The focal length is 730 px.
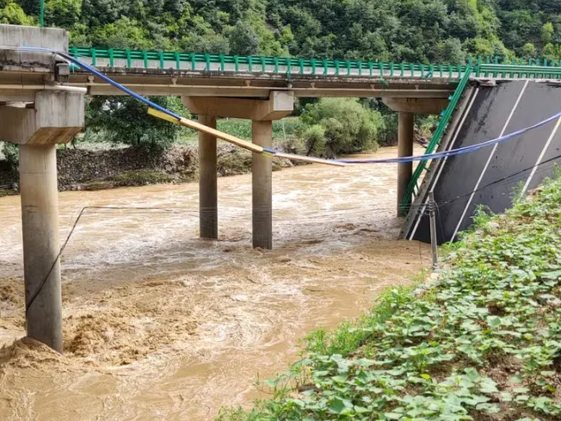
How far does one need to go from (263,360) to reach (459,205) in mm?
12646

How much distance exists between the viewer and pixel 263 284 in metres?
19.4

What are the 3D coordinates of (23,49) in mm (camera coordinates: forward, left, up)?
(12599, 4450, 2788)

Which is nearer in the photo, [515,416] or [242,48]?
[515,416]

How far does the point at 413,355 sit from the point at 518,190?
16.6 meters

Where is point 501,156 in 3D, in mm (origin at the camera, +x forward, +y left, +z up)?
(23900, -7212, 1772)

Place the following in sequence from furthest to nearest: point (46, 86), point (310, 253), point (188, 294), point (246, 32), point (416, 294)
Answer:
point (246, 32)
point (310, 253)
point (188, 294)
point (46, 86)
point (416, 294)

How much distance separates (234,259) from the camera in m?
22.4

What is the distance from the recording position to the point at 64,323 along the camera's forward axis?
15757 millimetres

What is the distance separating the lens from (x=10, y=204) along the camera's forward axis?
3257 centimetres

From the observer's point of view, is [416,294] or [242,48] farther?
[242,48]

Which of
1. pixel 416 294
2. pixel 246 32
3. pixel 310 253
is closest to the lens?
pixel 416 294

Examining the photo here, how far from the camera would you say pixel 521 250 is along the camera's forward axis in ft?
31.7

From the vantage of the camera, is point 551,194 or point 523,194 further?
point 523,194

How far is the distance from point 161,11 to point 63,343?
50.4m

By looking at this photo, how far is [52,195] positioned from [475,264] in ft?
26.5

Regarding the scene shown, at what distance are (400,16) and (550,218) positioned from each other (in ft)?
205

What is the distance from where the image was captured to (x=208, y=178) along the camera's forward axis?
2640 centimetres

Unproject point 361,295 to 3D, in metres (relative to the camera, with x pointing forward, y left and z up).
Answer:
(18.01, -2.00, -2.10)

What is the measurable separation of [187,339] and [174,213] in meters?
15.5

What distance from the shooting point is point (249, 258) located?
882 inches

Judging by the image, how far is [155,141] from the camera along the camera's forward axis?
132 feet

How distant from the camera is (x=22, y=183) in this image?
13.5 metres
